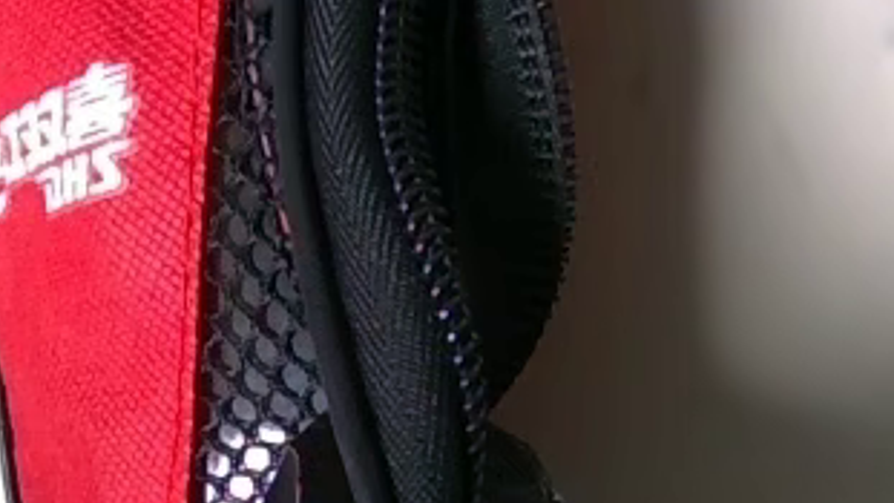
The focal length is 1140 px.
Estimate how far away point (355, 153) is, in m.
0.09
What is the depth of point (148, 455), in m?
0.13
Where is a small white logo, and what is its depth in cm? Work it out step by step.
Pixel: (64, 142)
Edges: (41, 100), (75, 203)
Size in pixels = sqrt((75 - 41)**2 + (203 - 100)**2) = 108 px
True size ~ 1.3 cm
Depth = focal length * true size / size in pixels = 1140 * 1.3 / 108 = 13.7 cm
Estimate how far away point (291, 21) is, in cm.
9.3
